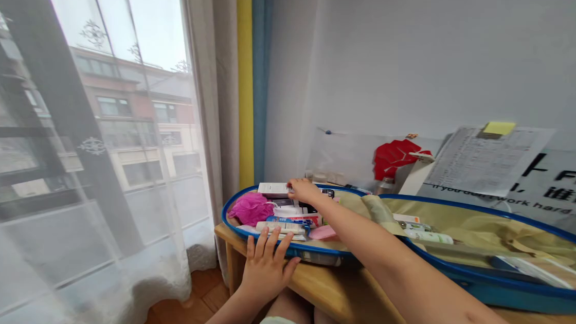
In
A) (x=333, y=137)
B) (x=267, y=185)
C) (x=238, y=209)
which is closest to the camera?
(x=238, y=209)

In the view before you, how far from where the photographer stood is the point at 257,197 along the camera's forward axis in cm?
45.9

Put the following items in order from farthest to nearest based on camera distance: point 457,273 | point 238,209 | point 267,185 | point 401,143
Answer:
1. point 401,143
2. point 267,185
3. point 238,209
4. point 457,273

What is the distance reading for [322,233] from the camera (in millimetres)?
394

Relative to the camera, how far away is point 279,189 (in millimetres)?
528

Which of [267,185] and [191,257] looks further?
[191,257]

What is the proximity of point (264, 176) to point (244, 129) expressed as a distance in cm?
39.7

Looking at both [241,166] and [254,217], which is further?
[241,166]

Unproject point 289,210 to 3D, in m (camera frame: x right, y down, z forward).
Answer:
(0.004, 0.192, 0.484)

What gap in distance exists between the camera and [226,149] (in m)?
0.690

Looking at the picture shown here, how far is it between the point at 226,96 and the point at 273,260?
26.25 inches

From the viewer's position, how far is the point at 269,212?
0.451 m

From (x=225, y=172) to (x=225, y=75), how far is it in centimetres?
49.6

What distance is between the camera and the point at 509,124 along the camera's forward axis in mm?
540

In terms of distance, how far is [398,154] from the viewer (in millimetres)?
719

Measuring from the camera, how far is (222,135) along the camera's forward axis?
65.9 cm

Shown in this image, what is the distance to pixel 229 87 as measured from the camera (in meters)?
0.588

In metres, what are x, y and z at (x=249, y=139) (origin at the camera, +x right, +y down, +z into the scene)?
(-0.170, -0.132, 0.715)

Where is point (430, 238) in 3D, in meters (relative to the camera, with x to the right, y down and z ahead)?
(0.392, 0.280, 0.454)

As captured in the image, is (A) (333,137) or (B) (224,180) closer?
(B) (224,180)

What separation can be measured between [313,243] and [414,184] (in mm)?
555

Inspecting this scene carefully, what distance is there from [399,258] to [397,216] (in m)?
0.397

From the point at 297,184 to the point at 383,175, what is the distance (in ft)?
1.664
